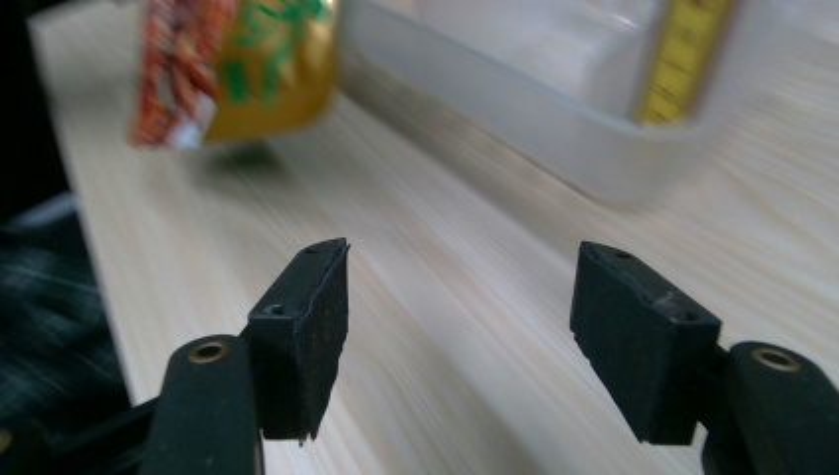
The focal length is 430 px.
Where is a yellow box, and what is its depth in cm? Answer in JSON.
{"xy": [683, 54], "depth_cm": 14.6}
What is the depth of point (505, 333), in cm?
16.2
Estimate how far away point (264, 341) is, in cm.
6.9
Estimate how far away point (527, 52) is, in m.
0.258
